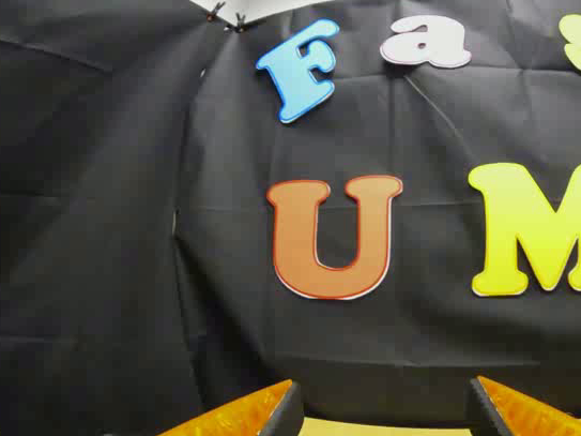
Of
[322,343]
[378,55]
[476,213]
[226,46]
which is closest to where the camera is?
[476,213]

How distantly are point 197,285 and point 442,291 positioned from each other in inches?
23.55

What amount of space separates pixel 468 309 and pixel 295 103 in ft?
2.352

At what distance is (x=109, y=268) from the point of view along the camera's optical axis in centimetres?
73.6

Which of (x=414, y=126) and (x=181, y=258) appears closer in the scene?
(x=414, y=126)

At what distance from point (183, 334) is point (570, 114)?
110.1 cm

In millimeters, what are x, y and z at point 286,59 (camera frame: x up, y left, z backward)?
(543, 47, -952)

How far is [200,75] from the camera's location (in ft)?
3.388

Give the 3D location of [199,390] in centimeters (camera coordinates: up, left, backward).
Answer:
(-50.3, 28.0, -80.1)

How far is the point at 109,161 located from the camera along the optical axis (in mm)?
779

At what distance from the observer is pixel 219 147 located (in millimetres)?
911

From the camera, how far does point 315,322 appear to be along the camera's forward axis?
0.714m

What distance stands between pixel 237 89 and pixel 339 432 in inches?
40.36

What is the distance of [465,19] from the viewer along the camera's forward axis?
714mm

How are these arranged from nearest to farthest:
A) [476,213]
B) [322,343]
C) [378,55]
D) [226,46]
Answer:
[476,213], [322,343], [378,55], [226,46]

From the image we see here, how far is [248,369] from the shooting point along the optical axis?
2.583ft

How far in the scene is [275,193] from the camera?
838 mm

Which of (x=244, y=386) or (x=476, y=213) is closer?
(x=476, y=213)

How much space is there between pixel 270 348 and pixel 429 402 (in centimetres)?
38.6

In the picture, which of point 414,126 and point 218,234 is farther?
point 218,234

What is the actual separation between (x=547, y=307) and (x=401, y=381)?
342 mm

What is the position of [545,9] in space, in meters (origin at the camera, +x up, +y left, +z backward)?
(0.707, -0.624, -0.590)

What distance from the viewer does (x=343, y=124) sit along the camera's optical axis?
2.620ft
